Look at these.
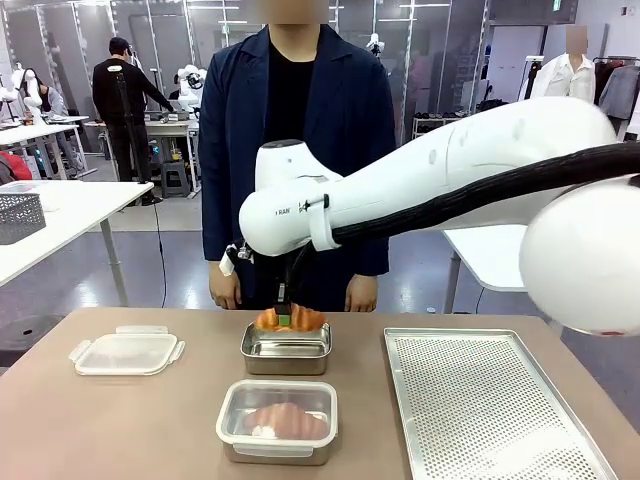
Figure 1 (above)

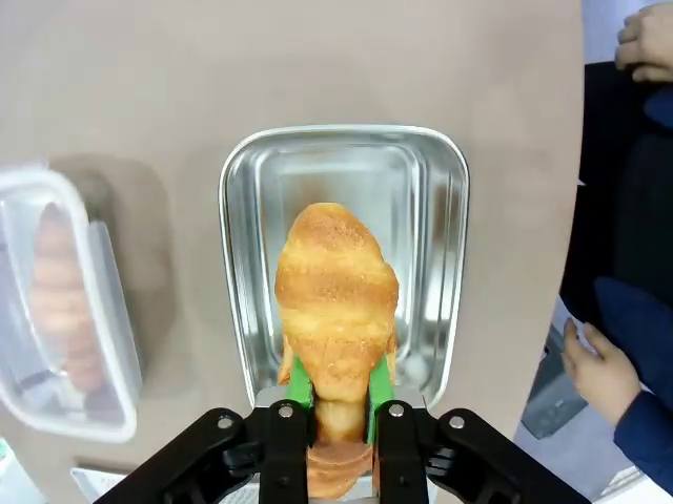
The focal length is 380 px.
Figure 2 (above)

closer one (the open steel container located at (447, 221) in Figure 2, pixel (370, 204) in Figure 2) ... open steel container located at (447, 221) in Figure 2
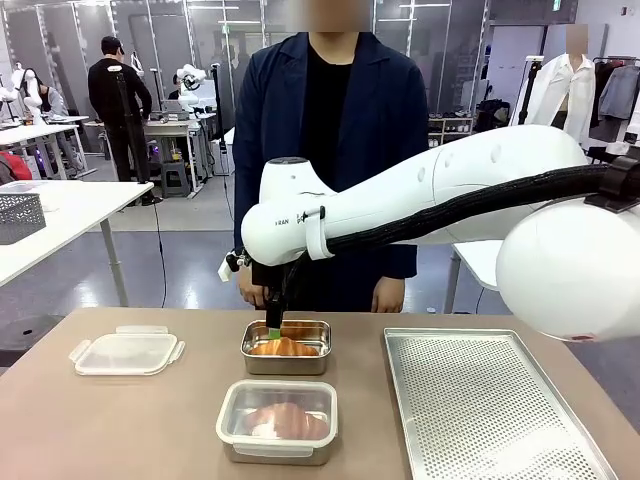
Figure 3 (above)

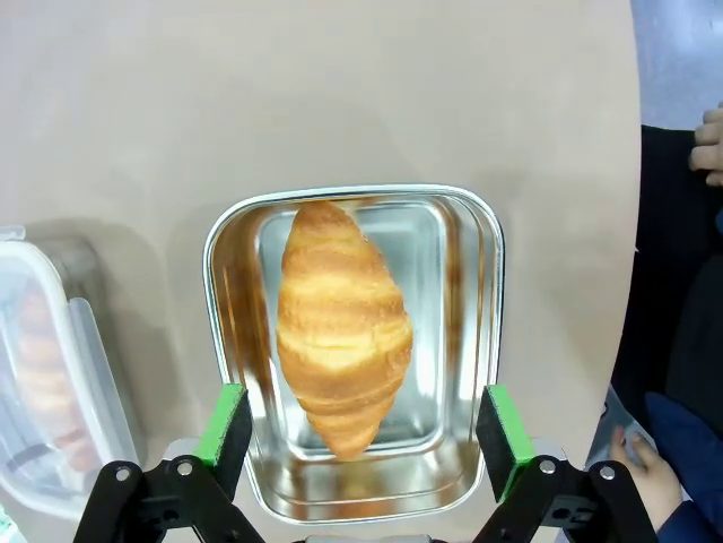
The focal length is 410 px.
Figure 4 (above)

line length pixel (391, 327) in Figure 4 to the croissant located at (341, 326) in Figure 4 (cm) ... 2.4
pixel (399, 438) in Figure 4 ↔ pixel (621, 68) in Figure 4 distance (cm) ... 27.8
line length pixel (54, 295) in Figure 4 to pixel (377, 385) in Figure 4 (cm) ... 16.1
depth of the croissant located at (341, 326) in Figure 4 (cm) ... 18.2
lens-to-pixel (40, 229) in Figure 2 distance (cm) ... 20.0
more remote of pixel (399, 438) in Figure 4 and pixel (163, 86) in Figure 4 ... pixel (399, 438) in Figure 4
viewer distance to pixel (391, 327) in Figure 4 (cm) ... 18.9
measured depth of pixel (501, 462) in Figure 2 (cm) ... 7.9
